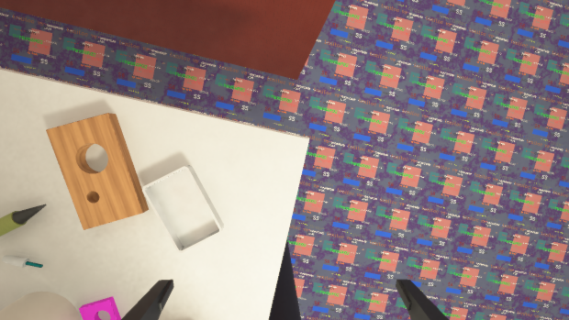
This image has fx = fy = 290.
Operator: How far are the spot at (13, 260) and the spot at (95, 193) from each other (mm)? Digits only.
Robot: 121
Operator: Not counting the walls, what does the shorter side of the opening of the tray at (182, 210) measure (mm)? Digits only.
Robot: 53
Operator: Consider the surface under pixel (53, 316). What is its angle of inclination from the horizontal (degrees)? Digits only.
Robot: 90
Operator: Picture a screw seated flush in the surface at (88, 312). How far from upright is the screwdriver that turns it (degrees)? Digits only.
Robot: 1
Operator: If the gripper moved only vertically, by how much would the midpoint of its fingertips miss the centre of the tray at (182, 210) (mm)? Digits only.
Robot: 109
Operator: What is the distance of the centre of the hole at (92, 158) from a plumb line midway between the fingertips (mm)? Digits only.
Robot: 208
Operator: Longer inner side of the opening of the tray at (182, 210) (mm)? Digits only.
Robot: 84
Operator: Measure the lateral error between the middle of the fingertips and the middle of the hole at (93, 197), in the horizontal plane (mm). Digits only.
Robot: 205
